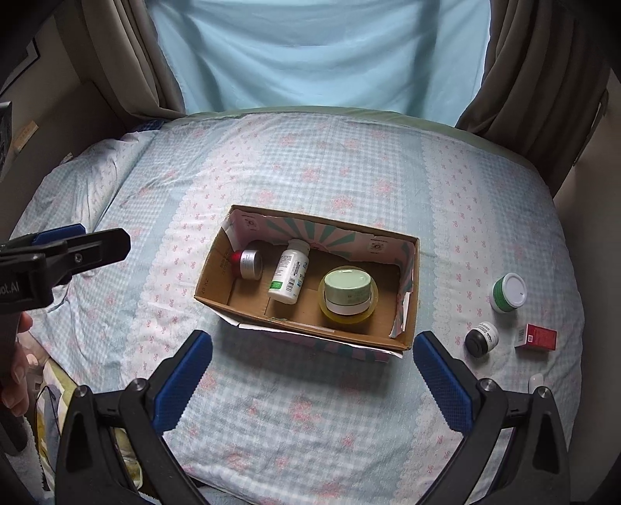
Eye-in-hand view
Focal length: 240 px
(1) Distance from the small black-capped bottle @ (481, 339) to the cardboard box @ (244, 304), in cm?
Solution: Roughly 41.8 centimetres in a straight line.
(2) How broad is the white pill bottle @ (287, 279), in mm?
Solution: It's about 48 millimetres across.
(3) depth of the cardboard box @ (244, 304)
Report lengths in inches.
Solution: About 16.3 inches.
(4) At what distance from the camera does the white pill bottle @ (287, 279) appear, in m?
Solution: Around 0.376 metres.
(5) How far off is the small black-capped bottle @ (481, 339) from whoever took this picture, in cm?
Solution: About 30.4 centimetres.
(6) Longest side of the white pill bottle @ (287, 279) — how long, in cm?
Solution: Best guess, 11.2 centimetres.
